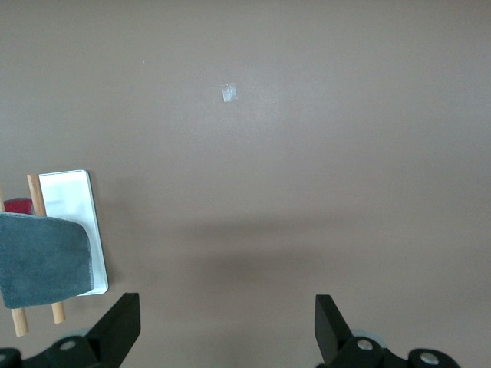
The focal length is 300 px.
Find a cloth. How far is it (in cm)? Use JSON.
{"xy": [44, 251], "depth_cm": 45.8}
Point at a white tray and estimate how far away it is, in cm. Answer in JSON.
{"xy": [67, 189], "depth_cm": 55.3}
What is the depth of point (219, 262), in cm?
56.4
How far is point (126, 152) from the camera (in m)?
0.55
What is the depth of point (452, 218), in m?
0.54
